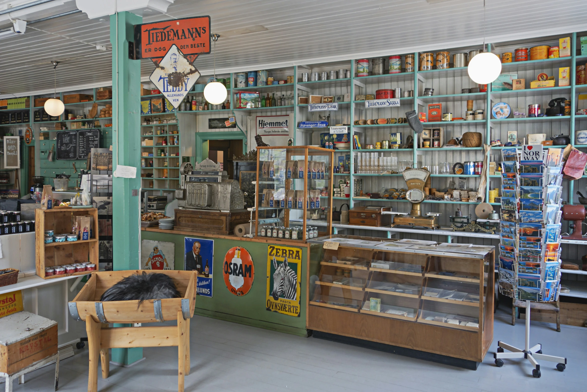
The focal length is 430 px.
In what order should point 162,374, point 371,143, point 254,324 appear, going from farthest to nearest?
point 371,143, point 254,324, point 162,374

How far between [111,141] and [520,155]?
816 centimetres

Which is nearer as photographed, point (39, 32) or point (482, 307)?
point (482, 307)

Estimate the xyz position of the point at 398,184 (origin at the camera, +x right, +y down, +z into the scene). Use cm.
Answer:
(161, -17, 667)

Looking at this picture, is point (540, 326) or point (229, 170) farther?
point (229, 170)

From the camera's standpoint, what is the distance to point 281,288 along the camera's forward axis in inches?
177

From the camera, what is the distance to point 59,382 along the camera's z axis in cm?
338

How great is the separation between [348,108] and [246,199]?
2.56 m

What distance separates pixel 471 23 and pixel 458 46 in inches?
28.6

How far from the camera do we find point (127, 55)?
368 cm

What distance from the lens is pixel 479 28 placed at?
5312 mm

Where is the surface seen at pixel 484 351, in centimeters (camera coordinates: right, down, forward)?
(163, 133, 372)

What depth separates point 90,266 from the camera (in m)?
4.01

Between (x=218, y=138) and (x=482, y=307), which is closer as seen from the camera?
(x=482, y=307)

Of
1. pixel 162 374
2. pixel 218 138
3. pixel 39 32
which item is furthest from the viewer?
pixel 218 138

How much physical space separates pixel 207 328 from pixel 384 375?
199 cm

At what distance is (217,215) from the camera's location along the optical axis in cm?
502

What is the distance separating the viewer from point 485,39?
566cm

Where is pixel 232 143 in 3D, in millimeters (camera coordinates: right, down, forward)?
(-1242, -1071, 8828)

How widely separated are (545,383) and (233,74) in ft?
20.3

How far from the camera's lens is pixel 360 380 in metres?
3.46

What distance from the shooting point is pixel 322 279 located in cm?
435

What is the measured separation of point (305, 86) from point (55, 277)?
477 cm
